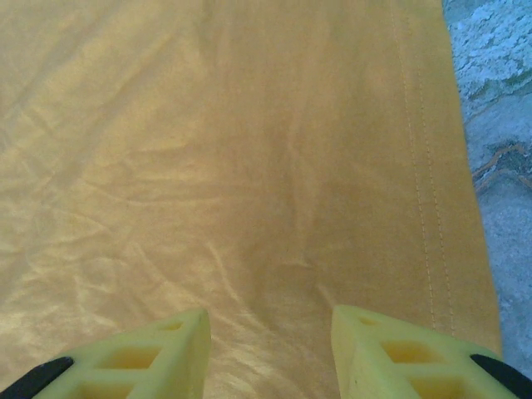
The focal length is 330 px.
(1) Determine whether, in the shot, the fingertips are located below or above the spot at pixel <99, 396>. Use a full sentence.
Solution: In the shot, the fingertips are above the spot at pixel <99, 396>.
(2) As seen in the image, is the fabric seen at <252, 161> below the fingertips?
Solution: No.
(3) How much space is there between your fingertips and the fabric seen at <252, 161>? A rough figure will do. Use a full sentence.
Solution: From the end effector fingertips to the fabric seen at <252, 161> it is 3 inches.
